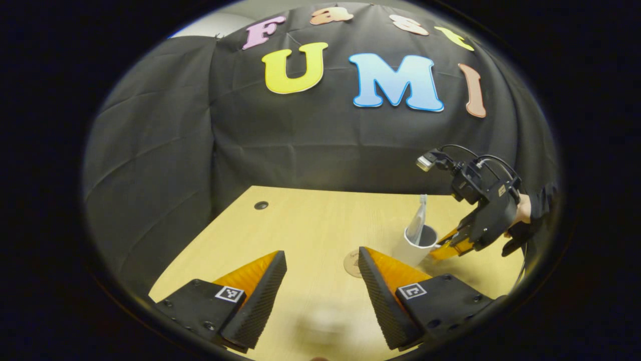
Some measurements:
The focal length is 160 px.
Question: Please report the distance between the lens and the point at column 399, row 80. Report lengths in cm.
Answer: 50.2 centimeters

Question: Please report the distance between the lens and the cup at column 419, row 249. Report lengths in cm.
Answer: 28.4 centimeters

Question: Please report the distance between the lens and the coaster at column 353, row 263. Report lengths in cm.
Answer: 38.0 centimeters

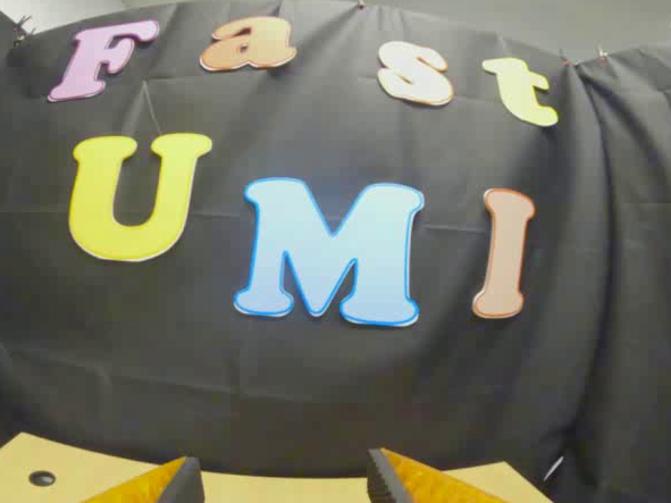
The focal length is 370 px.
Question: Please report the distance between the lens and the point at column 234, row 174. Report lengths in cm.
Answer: 71.2 centimeters

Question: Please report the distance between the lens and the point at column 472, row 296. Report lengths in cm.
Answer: 76.8 centimeters

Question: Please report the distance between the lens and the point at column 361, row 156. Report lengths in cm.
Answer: 74.6 centimeters

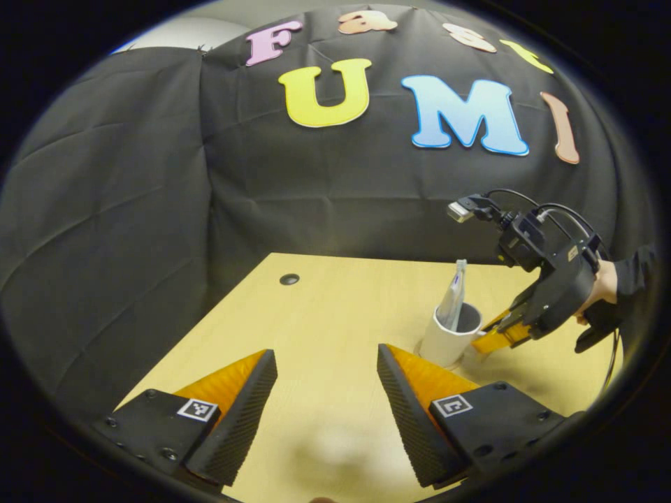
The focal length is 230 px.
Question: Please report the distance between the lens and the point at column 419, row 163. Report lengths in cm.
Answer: 63.7 centimeters

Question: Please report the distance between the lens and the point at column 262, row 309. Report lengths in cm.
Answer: 56.0 centimeters

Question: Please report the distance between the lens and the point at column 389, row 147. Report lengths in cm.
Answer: 64.3 centimeters

